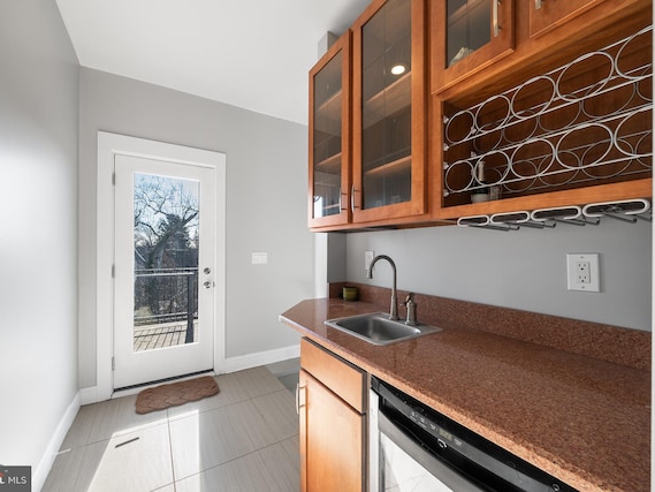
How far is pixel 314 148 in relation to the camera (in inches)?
72.0

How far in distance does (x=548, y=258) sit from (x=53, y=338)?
8.23ft

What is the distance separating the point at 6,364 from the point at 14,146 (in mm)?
905

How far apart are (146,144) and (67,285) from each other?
4.12ft

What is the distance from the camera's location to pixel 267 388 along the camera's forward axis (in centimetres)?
244

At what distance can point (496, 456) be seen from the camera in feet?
1.93

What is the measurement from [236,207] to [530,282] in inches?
96.6

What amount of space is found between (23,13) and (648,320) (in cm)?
268

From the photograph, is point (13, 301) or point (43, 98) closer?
point (13, 301)

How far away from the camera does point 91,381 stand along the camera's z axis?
2.17m

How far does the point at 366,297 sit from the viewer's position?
185 cm

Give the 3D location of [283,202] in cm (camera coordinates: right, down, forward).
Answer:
(-49, -48, 310)

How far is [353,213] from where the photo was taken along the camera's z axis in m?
1.47

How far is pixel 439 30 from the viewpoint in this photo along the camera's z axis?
1.07 meters

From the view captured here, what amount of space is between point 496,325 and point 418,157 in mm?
753

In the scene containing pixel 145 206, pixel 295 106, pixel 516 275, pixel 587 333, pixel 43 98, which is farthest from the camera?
pixel 295 106

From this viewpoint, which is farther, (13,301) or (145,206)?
(145,206)

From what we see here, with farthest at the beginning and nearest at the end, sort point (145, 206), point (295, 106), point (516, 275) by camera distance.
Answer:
1. point (295, 106)
2. point (145, 206)
3. point (516, 275)

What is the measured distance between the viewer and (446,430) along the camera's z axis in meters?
0.68

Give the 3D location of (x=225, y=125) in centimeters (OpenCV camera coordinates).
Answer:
(-101, -119, 275)

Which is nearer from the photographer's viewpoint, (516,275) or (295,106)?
(516,275)

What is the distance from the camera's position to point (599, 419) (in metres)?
0.60

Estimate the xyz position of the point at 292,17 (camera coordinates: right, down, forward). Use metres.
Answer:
(-0.22, -1.43, 1.77)
